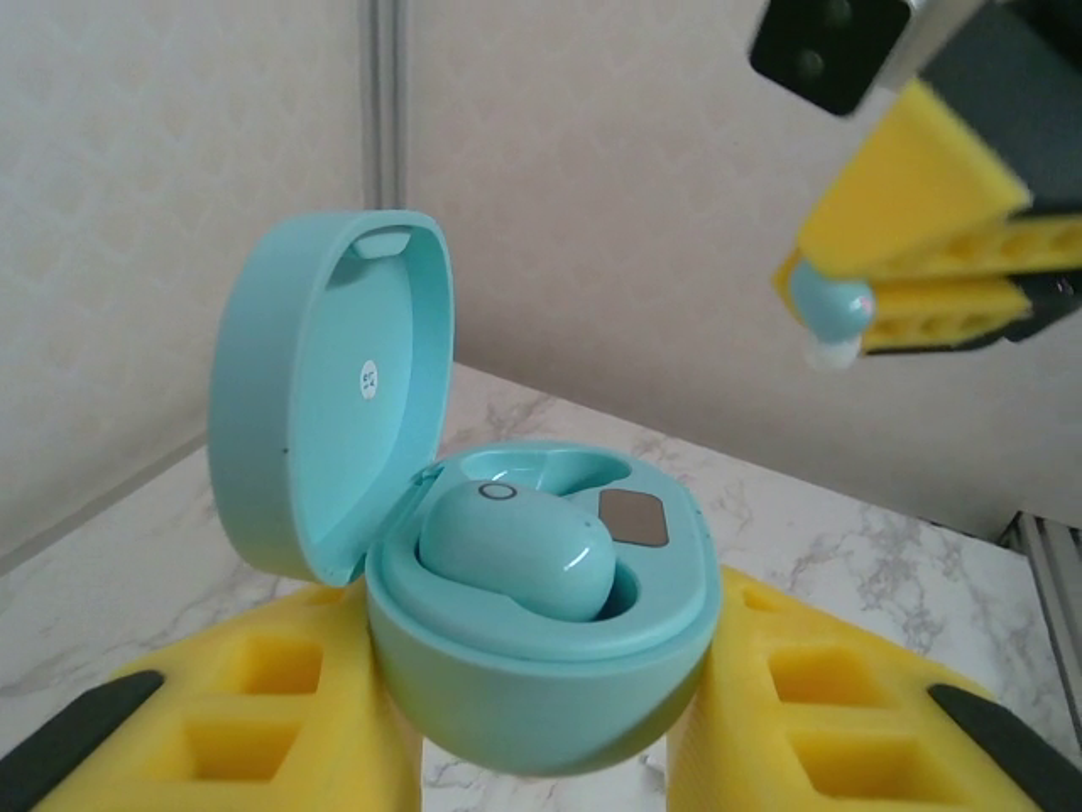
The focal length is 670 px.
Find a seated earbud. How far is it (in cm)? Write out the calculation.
Location: (516, 542)
Opposite edges: (432, 510), (613, 580)
Apparent size = √((613 - 432)² + (580 - 510)²) = 194 px
Physical size ≈ 2.0 cm
Distance from the camera = focal length · physical size / apparent size = 670 · 2.0 / 194 = 6.9 cm
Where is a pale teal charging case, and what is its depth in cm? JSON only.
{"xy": [335, 337], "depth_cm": 7.7}
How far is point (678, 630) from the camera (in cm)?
6.3
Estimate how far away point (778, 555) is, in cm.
55.8
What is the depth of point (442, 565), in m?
0.065
